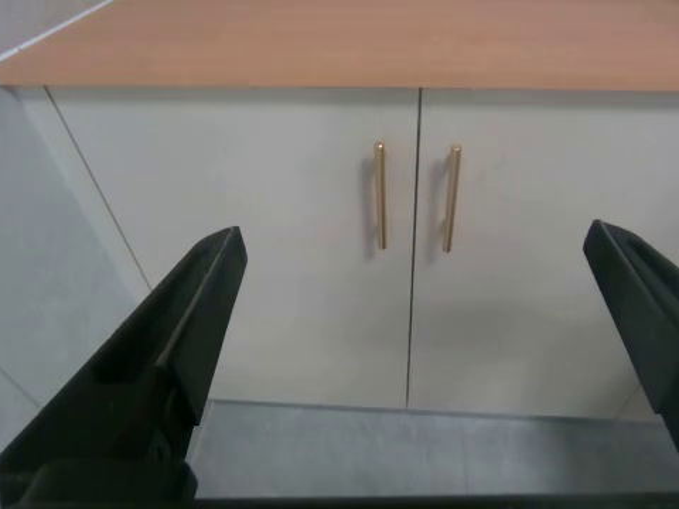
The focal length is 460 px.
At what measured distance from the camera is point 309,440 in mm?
981

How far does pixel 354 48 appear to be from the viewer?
0.505m

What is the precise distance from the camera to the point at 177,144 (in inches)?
21.46

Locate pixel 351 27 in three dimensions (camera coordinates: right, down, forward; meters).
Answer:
(0.014, -0.279, 0.572)

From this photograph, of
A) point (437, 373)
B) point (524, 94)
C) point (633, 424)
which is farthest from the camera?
point (633, 424)

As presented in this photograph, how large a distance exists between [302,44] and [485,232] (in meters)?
0.309

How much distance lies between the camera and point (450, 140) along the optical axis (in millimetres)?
490

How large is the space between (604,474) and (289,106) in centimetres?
90.6

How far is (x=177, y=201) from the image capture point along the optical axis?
604mm

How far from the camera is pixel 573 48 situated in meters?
0.492

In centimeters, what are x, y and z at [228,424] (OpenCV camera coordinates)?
(-24.1, 37.2, 102.2)

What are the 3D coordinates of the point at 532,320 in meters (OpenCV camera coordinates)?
(0.289, 0.099, 0.670)

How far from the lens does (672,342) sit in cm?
8.5

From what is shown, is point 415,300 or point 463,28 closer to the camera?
point 463,28

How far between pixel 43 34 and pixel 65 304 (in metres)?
0.326

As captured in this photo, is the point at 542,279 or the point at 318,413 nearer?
the point at 542,279

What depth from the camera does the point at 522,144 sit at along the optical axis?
1.574 ft

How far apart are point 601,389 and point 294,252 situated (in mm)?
587

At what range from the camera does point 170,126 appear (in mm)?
530

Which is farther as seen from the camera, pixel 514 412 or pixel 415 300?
pixel 514 412

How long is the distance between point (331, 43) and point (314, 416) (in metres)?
0.769

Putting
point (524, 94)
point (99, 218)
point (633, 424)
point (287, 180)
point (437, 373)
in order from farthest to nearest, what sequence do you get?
point (633, 424), point (437, 373), point (99, 218), point (287, 180), point (524, 94)

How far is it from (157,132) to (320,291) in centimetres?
30.0
